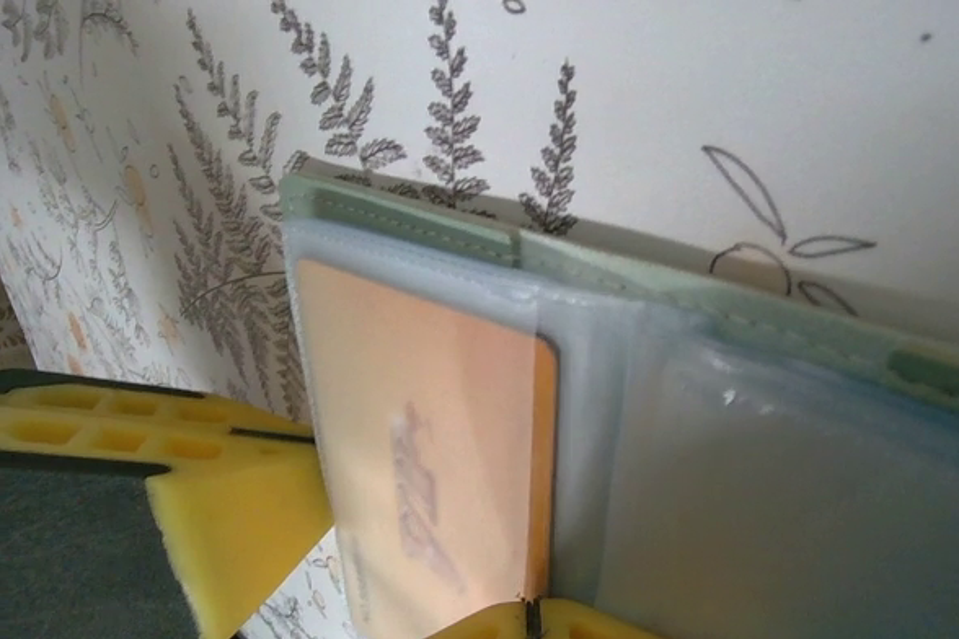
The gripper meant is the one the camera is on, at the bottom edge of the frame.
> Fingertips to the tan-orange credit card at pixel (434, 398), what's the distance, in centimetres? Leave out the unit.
3.7
